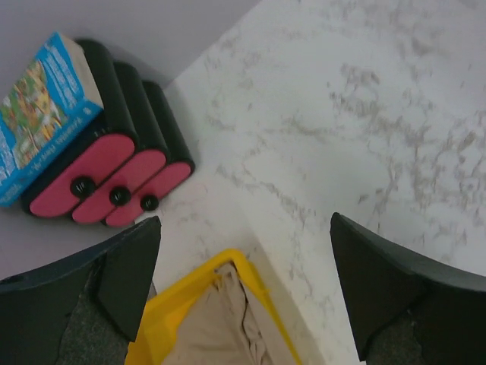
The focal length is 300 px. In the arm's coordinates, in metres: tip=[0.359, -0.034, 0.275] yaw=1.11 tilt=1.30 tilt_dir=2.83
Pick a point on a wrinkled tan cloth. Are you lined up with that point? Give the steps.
Wrinkled tan cloth: at (226, 328)
Going straight down, the gripper lands at: (347, 267)
Error right in the image ≈ -0.160 m
Error up in the image ≈ -0.071 m
Image right, in the arm's axes = (cos(yaw), sin(yaw)) = (cos(1.11), sin(1.11)) = (0.445, 0.896)
Image up, in the arm's axes = (-sin(yaw), cos(yaw)) = (-0.896, 0.445)
Move = error right × image right + error up × image up = -0.160 × (0.445, 0.896) + (-0.071) × (-0.896, 0.445) = (-0.008, -0.175) m
Target = tip + move = (0.359, -0.034) + (-0.008, -0.175) = (0.351, -0.209) m
Length of the move = √((-0.008)² + (-0.175)²) = 0.175 m
Lined up (within 0.02 m)? 0.175 ≥ 0.02, so no
